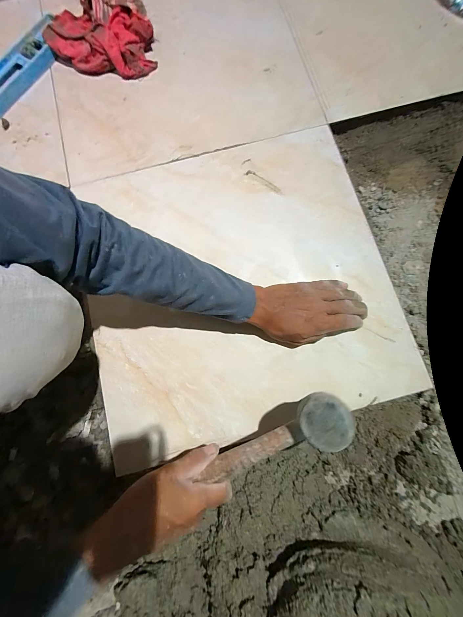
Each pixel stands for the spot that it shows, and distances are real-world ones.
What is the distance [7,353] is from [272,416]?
33.0cm

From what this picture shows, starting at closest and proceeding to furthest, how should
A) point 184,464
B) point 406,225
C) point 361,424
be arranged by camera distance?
point 184,464 → point 361,424 → point 406,225

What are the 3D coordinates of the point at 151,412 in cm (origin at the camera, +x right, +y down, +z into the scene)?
(-12.2, 15.9, 38.3)

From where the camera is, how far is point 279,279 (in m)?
0.41

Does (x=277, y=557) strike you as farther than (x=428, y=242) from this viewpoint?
No

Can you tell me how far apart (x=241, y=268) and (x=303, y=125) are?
312mm

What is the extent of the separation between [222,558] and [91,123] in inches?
29.93

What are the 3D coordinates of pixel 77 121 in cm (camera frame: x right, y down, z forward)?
(-30.1, -36.8, 49.0)

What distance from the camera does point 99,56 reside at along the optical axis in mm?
492

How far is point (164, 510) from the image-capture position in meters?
0.26

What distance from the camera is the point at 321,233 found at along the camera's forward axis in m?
0.43

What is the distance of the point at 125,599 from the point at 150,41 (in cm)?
95.7

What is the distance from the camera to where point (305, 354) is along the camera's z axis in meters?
0.40

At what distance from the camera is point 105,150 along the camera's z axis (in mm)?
475

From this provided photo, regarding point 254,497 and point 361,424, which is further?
point 361,424

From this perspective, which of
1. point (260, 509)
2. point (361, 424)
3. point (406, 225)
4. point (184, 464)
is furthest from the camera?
point (406, 225)

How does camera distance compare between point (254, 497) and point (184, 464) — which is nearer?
point (184, 464)

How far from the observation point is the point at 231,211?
1.474 feet

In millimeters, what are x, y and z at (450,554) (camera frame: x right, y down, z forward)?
(328, 369, 375)

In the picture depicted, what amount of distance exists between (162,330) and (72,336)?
0.20 meters

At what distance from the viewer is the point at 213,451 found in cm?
30.5

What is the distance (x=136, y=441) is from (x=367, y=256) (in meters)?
0.47

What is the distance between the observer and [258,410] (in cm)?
37.8
